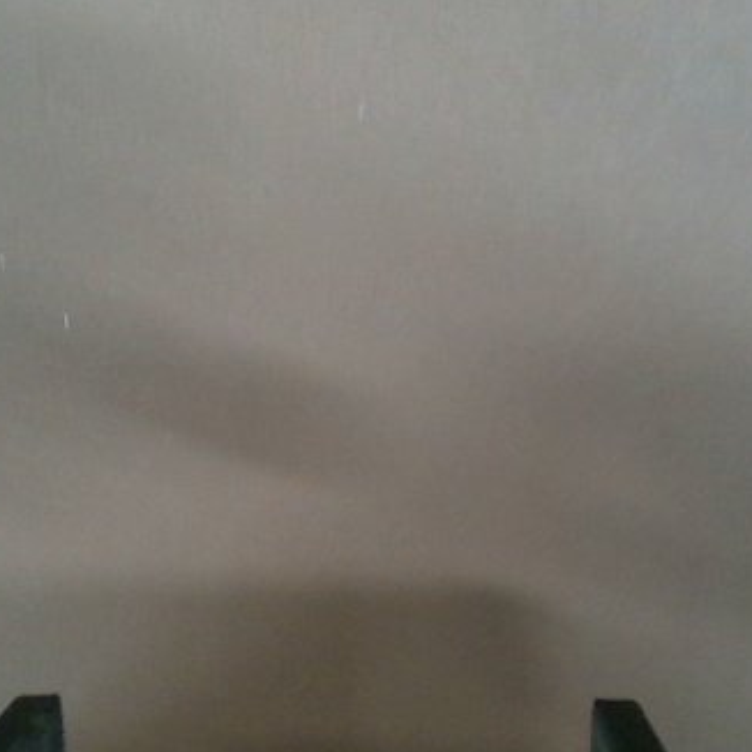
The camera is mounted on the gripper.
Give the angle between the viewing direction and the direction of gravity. Roughly 17 degrees
